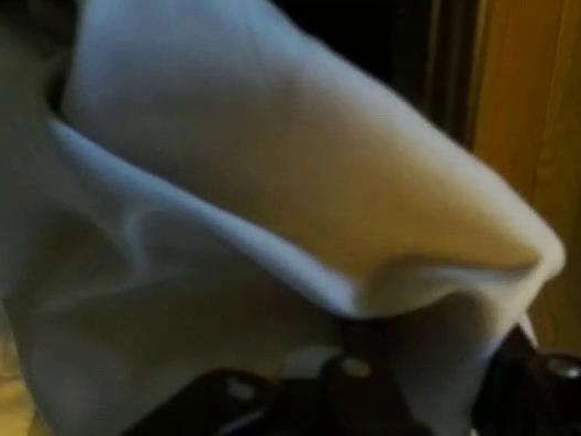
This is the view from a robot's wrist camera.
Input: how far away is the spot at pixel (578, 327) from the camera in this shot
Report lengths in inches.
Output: 48.8
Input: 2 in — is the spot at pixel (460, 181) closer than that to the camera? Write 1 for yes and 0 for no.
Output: 0
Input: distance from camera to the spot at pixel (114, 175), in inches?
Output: 5.8
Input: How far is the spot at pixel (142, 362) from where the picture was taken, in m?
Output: 0.157
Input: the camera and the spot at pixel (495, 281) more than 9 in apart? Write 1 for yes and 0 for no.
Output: 0
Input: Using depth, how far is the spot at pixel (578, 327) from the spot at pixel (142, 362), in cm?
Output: 118.6
